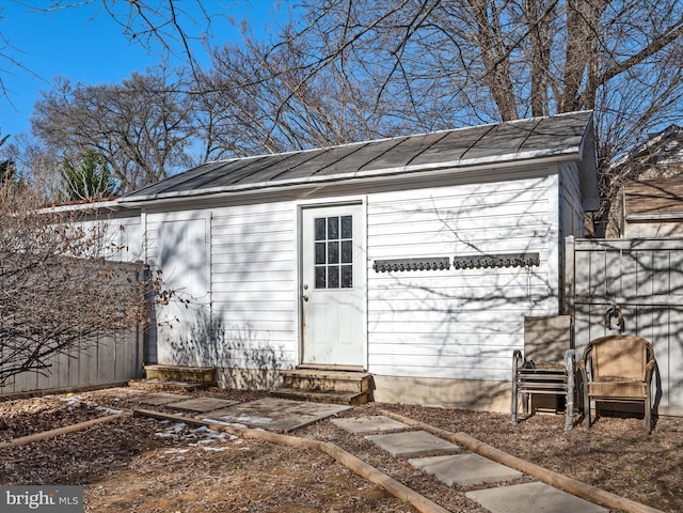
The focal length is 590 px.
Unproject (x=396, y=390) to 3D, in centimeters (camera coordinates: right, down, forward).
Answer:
(67, 164, 718)

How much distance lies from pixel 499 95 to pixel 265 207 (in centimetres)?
726

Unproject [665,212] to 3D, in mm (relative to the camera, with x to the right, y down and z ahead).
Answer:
(5631, -770, 10203)

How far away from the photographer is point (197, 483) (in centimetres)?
414

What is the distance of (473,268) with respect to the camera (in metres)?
6.79

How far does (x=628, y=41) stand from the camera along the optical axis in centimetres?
741

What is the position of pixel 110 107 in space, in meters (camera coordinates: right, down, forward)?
(-9.28, -5.98, 23.56)

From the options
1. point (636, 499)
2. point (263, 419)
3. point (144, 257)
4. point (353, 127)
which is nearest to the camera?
point (636, 499)

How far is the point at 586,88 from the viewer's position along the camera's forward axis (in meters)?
13.0

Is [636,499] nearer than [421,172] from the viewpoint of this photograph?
Yes

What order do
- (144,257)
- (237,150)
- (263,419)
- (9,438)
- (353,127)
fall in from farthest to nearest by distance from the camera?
(237,150) → (353,127) → (144,257) → (263,419) → (9,438)

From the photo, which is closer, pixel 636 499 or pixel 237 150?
pixel 636 499

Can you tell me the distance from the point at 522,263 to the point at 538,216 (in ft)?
1.79

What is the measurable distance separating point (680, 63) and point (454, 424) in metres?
8.56

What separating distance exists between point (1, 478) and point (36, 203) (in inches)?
155

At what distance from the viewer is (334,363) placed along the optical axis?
7.70 m

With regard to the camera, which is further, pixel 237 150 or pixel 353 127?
pixel 237 150

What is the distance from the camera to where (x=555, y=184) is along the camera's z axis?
639 cm

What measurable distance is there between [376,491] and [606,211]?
519 inches

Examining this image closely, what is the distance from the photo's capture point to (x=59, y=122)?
22812 millimetres

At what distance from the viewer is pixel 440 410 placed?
6715 millimetres

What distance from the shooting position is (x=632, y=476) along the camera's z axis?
4.18m

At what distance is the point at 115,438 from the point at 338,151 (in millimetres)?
5353
